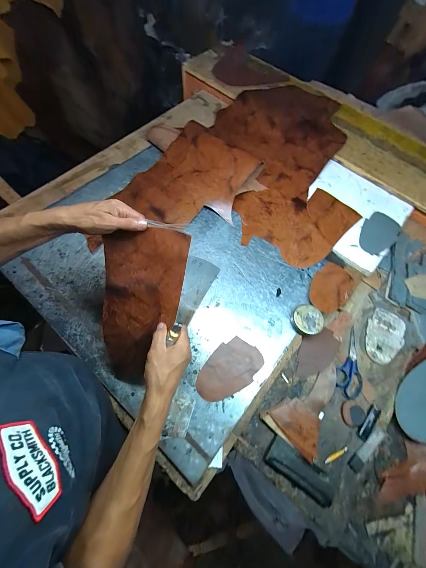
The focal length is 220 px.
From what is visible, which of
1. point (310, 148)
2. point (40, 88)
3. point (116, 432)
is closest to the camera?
point (116, 432)

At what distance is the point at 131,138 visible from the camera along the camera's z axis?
0.770m

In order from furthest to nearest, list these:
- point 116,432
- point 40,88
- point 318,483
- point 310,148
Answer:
1. point 40,88
2. point 310,148
3. point 318,483
4. point 116,432

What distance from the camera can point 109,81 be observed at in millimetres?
1204

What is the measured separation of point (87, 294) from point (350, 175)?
90.0cm

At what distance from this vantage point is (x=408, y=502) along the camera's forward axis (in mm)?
474

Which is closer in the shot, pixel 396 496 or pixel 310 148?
pixel 396 496

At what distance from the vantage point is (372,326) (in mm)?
603

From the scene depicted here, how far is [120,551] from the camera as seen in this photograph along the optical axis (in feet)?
0.880

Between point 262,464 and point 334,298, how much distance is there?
436 millimetres

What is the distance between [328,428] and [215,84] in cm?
118.7

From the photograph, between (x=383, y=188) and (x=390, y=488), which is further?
(x=383, y=188)

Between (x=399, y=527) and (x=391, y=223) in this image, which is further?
(x=391, y=223)

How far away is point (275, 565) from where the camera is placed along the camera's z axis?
1097mm

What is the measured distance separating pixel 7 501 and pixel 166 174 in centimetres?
73.5

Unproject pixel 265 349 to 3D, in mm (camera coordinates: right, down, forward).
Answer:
(125, 157, 527)

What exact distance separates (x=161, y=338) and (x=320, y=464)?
1.442 feet

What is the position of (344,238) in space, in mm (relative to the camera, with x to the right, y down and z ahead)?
(396, -136, 661)

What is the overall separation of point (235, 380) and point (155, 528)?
1.089 m

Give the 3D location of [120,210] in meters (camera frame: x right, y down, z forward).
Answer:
(-0.151, -0.121, 0.360)

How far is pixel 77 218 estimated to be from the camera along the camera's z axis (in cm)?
34.1

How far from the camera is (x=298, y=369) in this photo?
1.783 feet

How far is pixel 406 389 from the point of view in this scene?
0.541 m
